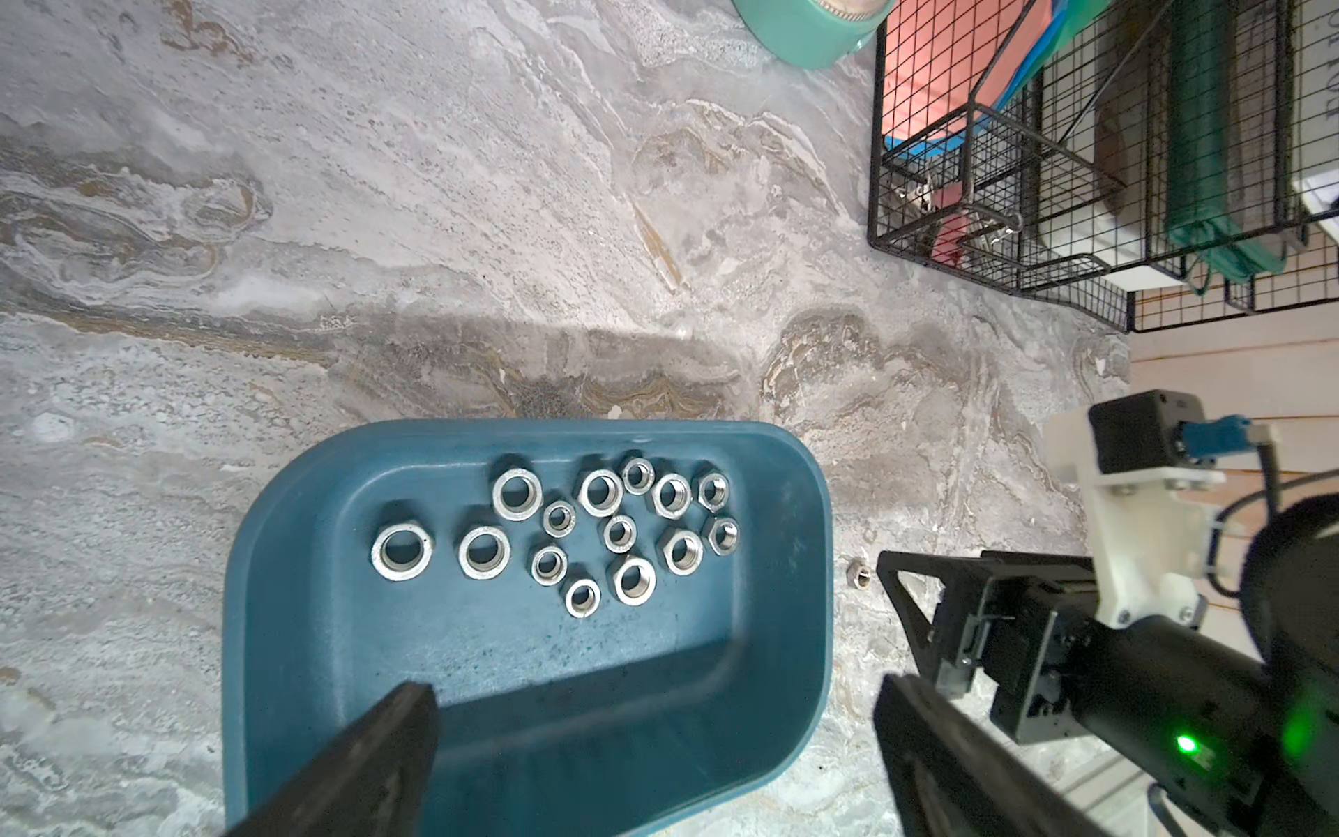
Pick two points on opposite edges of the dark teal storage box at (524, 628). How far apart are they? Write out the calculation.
Actual size ~ 24.8 cm
Endpoints: (225, 627), (831, 630)
Size in the image = sqrt((831 - 225)**2 + (630 - 627)**2) = 606 px
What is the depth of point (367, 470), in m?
0.204
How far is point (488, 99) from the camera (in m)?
0.231
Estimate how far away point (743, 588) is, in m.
0.289
